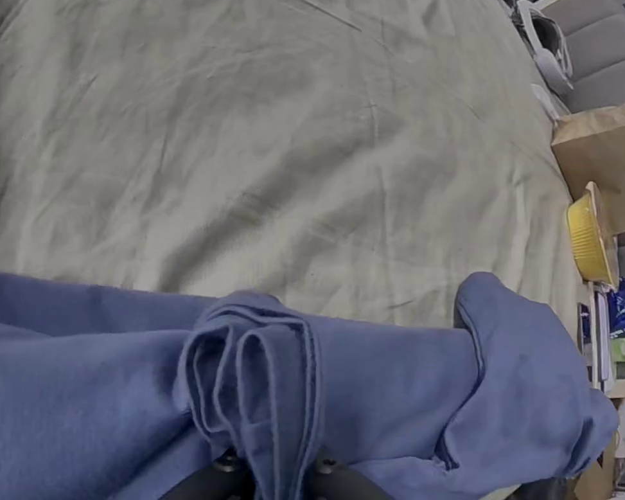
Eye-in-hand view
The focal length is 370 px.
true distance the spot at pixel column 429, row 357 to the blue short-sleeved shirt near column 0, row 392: 16.8 cm
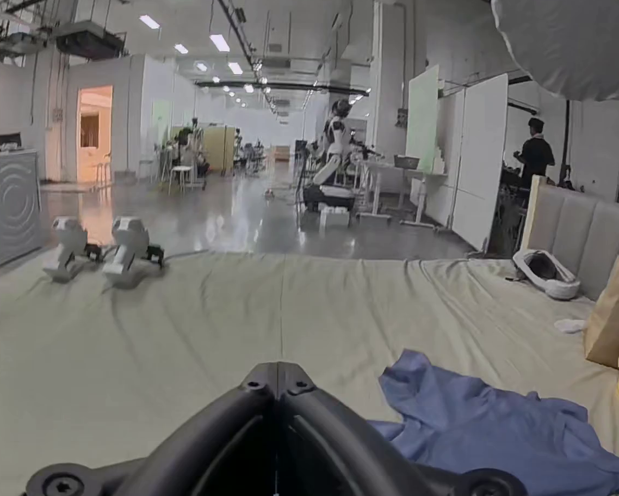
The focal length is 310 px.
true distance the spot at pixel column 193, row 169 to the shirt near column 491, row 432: 574.5 cm
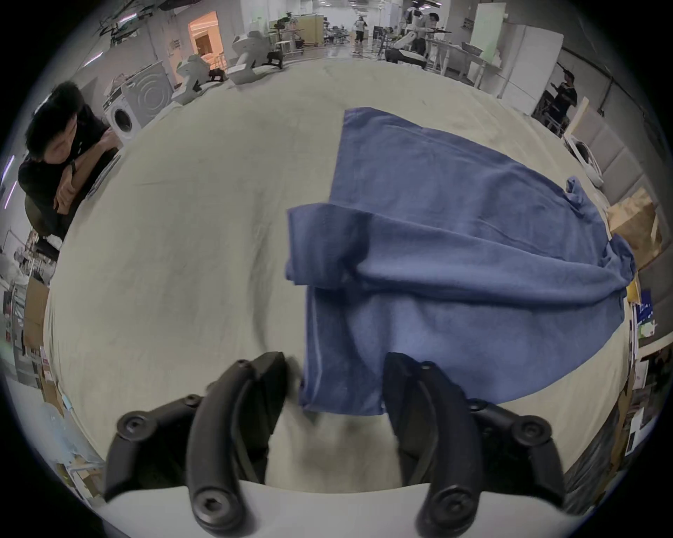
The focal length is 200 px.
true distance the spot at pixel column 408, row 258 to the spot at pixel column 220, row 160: 22.5 cm
